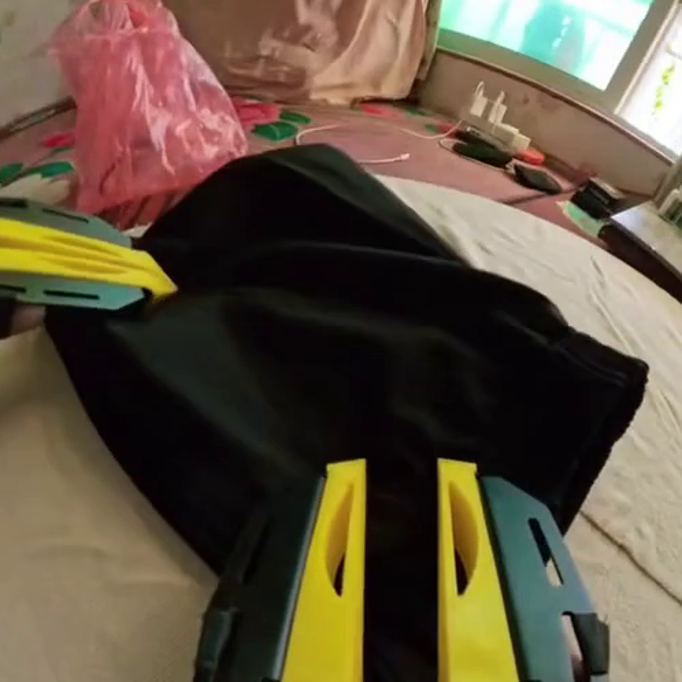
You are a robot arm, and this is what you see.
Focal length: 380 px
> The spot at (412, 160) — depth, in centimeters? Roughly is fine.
I'd say 82 cm.
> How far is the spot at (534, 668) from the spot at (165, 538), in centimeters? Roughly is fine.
About 16 cm, straight-line.
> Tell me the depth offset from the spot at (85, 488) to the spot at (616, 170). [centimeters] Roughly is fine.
By about 81 cm.
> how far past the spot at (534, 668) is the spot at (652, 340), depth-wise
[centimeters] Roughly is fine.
31 cm more distance.
